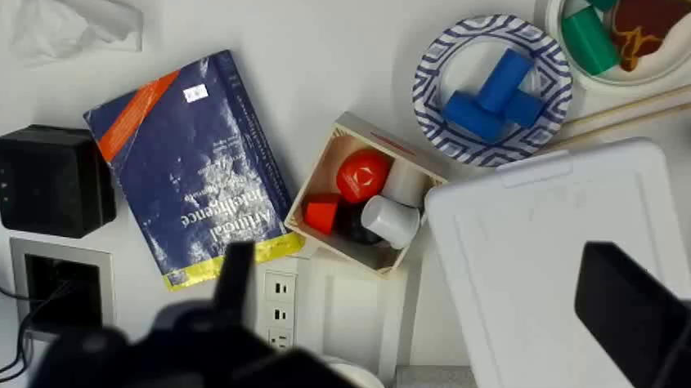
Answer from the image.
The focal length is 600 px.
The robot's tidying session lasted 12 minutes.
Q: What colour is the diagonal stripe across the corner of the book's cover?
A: Orange-red
Q: Checking: how far is the blue book at column 193, row 162 from my camera right now?
A: 66.5 cm
Q: Would you say the patterned bowl at column 430, row 86 is behind pixel column 123, row 305, depth-wise, from the camera's view?
A: no
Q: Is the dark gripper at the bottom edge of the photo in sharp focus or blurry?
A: The dark gripper at the bottom edge is blurry.
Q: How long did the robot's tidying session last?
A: The tidying session lasted 12 minutes.
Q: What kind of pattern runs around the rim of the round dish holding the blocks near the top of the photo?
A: The rim has a geometric pattern of angular blue and white lines.
Q: Let me know the depth of pixel column 137, row 117.
A: 66.1 cm
Q: The blue book at column 193, row 162 and the patterned bowl at column 430, row 86: distance?
A: 27.1 cm
